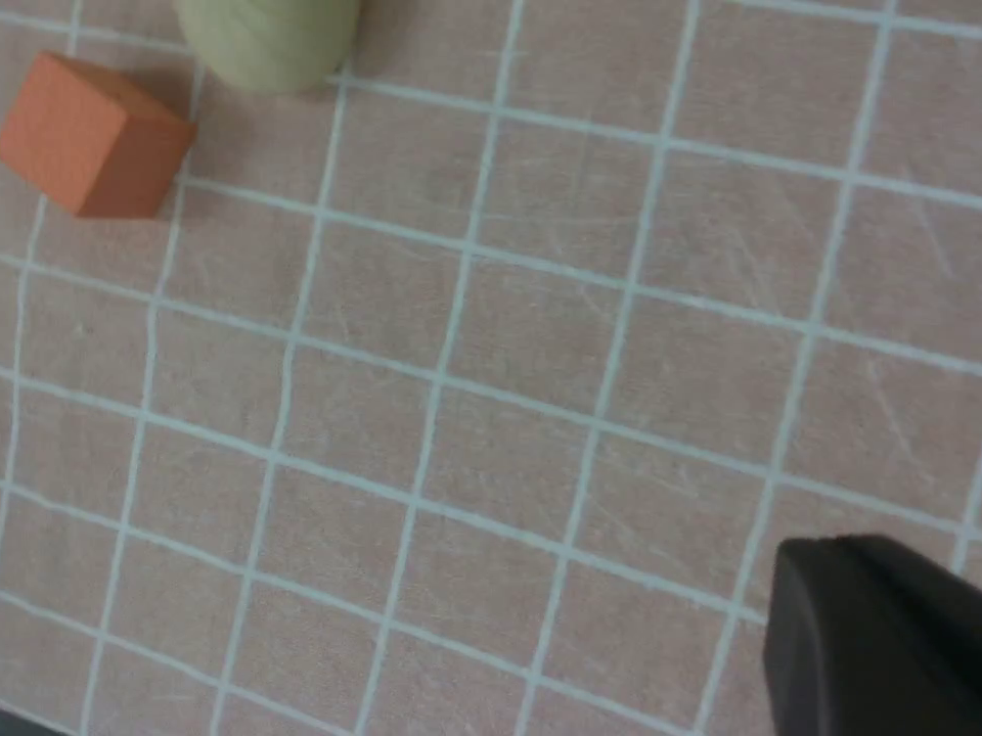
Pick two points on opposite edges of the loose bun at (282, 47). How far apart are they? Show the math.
True span ≈ 4.6 cm
Endpoints: (188, 47), (352, 47)
Span in pixels = 352 − 188 = 164 px
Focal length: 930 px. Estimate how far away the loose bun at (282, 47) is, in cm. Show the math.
Depth = focal length × true span / span in pixels = 930 × 4.6 / 164 = 26.1 cm
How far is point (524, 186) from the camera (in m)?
0.27
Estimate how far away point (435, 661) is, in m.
0.29
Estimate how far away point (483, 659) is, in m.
0.29
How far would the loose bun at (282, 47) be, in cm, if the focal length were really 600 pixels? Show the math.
Depth = focal length × true span / span in pixels = 600 × 4.6 / 164 = 16.8 cm
